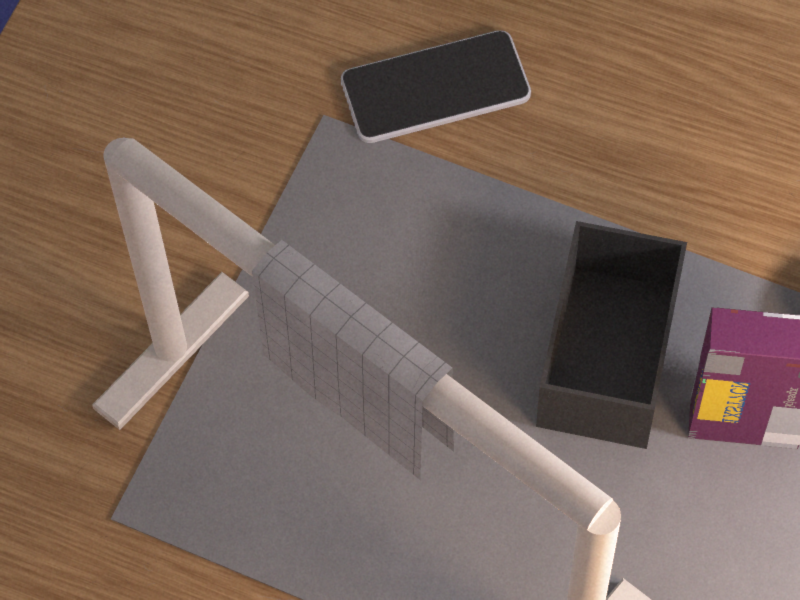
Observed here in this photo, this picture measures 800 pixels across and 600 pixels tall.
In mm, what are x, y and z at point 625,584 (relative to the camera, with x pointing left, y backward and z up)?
(-178, -1830, -225)

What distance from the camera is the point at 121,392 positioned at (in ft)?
6.272

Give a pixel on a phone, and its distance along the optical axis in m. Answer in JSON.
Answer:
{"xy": [435, 86], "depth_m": 2.042}

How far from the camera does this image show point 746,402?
5.976 feet

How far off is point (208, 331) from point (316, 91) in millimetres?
257

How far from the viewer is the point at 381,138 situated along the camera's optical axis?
2023 millimetres

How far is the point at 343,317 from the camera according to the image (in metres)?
1.564

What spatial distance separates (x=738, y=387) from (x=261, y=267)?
427mm

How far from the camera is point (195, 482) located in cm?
188.8

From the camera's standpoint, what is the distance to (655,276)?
6.383 ft

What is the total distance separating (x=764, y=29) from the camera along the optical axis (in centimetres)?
207.5

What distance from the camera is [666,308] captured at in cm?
194.7

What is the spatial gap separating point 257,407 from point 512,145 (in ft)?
1.084

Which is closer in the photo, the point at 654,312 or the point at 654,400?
the point at 654,400

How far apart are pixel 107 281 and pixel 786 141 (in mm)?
602

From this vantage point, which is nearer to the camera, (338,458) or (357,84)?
(338,458)

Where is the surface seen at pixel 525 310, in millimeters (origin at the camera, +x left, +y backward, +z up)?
(-106, -1952, -9)

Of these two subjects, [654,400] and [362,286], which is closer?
[654,400]
